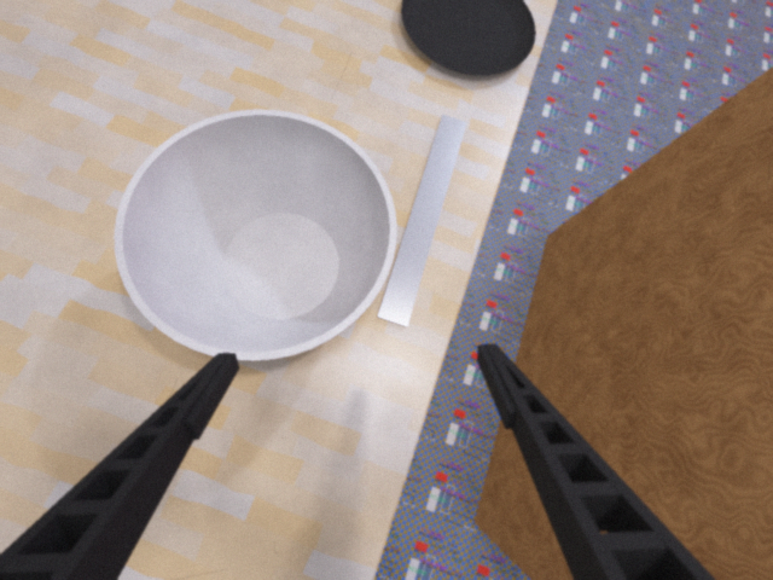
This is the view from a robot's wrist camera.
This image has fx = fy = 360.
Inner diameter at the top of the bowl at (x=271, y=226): 15.6 cm
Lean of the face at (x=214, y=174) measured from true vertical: 23 degrees
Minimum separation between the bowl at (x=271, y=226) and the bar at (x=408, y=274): 3.1 cm
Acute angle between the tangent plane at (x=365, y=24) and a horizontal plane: 0 degrees
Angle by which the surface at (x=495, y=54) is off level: 0 degrees
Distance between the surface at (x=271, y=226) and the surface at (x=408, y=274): 12.1 cm
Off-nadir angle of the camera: 17 degrees
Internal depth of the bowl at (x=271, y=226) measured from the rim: 7.5 cm
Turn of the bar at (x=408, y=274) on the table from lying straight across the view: 73 degrees
